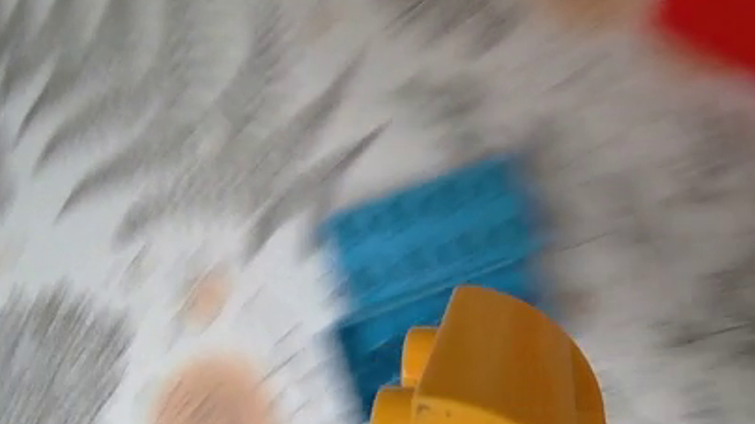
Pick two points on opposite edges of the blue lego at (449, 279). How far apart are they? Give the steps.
Actual size: about 6.4 cm
Opposite edges: (339, 319), (541, 247)
Apparent size = sqrt((541 - 339)^2 + (319 - 247)^2) = 214 px
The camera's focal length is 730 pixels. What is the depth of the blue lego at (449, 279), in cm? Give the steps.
Depth = focal length * actual size / apparent size = 730 * 6.4 / 214 = 21.8 cm
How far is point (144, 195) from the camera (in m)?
0.244
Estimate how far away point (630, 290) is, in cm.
23.7
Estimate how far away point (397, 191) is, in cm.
22.3
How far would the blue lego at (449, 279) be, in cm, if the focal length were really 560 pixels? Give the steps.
Depth = focal length * actual size / apparent size = 560 * 6.4 / 214 = 16.7 cm
